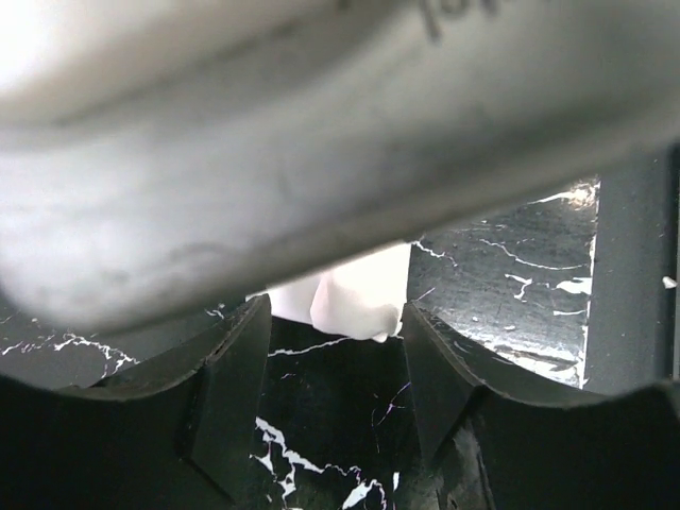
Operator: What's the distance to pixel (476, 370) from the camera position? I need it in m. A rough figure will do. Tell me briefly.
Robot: Pixel (476, 370) lies at roughly 0.09 metres from the camera.
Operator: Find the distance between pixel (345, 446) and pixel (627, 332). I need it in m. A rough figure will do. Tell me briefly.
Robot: The segment joining pixel (345, 446) and pixel (627, 332) has a length of 0.13 metres.
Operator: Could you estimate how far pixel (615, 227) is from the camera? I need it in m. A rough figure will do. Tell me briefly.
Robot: The distance from the camera to pixel (615, 227) is 0.19 metres.
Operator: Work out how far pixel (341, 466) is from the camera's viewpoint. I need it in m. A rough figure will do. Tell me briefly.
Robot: Pixel (341, 466) sits 0.17 metres from the camera.
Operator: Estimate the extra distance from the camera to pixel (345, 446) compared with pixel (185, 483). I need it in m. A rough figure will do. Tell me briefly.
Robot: Measured from the camera, pixel (345, 446) sits behind pixel (185, 483) by 0.09 metres.
